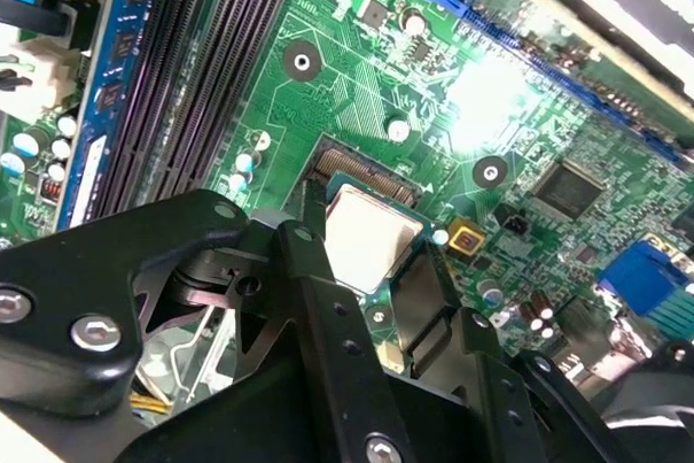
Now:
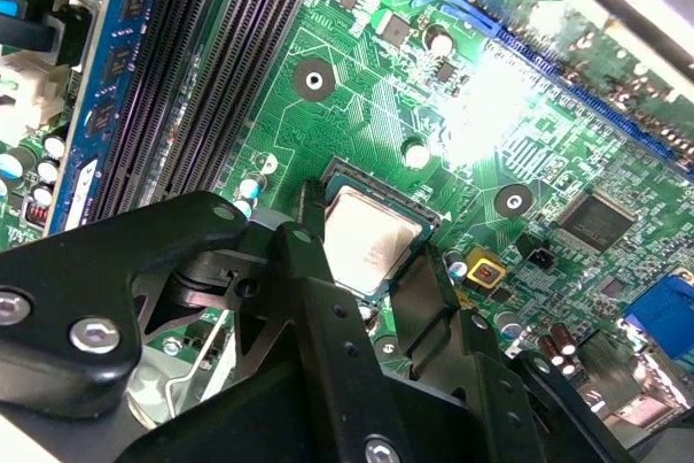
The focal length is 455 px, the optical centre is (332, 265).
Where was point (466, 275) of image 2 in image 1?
[448, 243]
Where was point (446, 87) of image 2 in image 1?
[423, 66]
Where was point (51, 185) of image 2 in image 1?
[63, 161]
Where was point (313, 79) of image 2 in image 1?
[301, 61]
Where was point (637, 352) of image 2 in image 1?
[613, 317]
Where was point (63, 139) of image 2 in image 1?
[75, 118]
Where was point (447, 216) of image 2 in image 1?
[429, 188]
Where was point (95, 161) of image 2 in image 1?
[104, 137]
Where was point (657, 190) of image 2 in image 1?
[623, 159]
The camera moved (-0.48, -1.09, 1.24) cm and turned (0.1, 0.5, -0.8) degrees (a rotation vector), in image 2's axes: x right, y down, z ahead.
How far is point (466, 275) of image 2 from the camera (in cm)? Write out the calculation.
Match in image 1: (448, 243)
Lens distortion: small
Without the rotation = (448, 243) rotated by (-0.1, -0.5, 0.8) degrees = (444, 245)
Disparity in y = 245 - 275 = -30 px
Pixels from centre = 245 - 265 = -20 px
Depth = (focal length * move down - pixels from centre * move ahead) / disparity = (455 * (-1.09) - (-20) * 1.24) / (-30) = (-495.95 - (-24.8)) / (-30) = -471.15 / (-30) = 15.7 cm
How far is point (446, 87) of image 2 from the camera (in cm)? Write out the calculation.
Match in image 1: (423, 66)
Lens distortion: small
Without the rotation = (423, 66) rotated by (-0.1, -0.5, 0.8) degrees = (422, 69)
Disparity in x = 422 - 446 = -24 px
Pixels from centre = 422 - 332 = 90 px
Depth = (focal length * move right - pixels from centre * move ahead) / disparity = (455 * (-0.48) - 90 * 1.24) / (-24) = (-218.4 - 111.6) / (-24) = -330 / (-24) = 13.8 cm
